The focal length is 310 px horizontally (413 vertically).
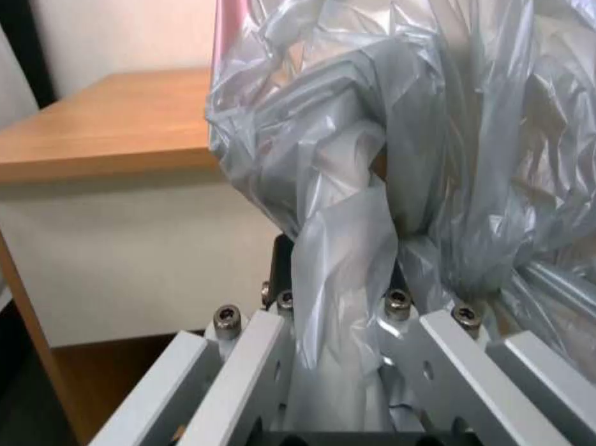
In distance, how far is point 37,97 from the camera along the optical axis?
479 millimetres

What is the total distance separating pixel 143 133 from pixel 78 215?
7.1 centimetres

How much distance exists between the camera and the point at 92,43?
49.0 cm

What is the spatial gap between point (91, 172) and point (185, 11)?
346 mm

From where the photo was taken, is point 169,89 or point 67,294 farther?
point 169,89

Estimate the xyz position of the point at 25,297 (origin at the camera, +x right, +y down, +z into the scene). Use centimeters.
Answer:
(-24.2, 5.0, 27.3)

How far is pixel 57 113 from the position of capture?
1.066 ft

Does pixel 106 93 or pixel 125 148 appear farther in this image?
pixel 106 93

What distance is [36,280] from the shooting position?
0.266 meters

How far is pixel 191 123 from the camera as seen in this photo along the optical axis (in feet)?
0.888

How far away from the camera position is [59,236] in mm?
252

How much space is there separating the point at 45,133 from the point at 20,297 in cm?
11.2

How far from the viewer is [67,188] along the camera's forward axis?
0.777 feet

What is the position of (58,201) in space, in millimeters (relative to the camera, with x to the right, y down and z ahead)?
(-188, -13, 241)

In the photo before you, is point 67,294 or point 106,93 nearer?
point 67,294

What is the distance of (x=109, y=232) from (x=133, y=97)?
0.168 metres

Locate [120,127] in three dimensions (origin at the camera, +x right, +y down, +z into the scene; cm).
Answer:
(-15.7, -6.3, 27.3)

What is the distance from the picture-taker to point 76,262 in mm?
263

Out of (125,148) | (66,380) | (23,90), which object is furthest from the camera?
(23,90)

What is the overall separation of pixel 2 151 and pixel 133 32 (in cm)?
31.5

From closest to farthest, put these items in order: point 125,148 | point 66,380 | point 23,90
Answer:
point 125,148 < point 66,380 < point 23,90

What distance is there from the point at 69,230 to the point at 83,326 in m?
0.080

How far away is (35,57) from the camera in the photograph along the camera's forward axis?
1.532ft
